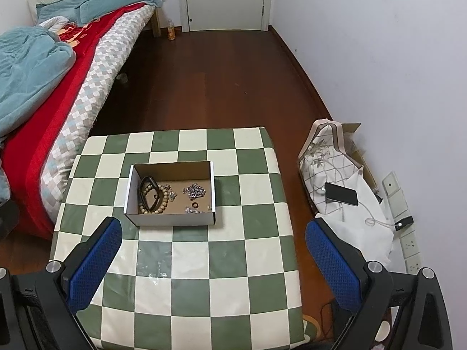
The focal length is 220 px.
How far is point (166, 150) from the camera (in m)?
0.582
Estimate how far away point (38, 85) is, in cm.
64.2
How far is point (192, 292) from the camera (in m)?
0.371
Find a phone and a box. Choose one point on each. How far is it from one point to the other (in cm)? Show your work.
Phone: at (333, 193), depth: about 74.1 cm
Box: at (179, 175), depth: about 50.7 cm
Difference in the image plane: about 53.8 cm
Depth difference = 74.1 - 50.7 = 23.4 cm
Straight-line distance = sqrt(difference in the image plane^2 + depth difference^2) = sqrt(53.8^2 + 23.4^2) = 58.7 cm
